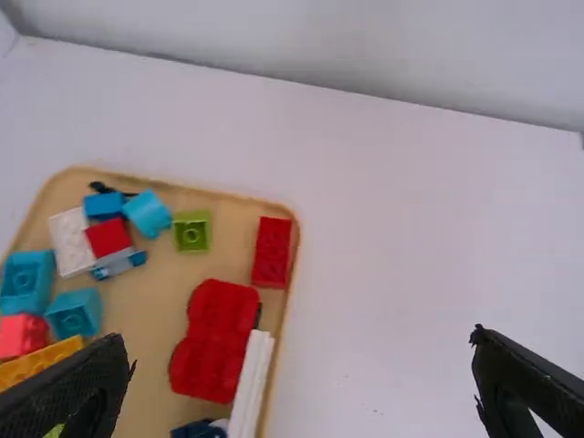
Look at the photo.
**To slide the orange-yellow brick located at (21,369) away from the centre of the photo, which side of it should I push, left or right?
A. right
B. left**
A. right

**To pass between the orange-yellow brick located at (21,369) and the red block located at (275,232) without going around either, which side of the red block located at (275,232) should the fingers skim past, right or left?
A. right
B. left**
B. left

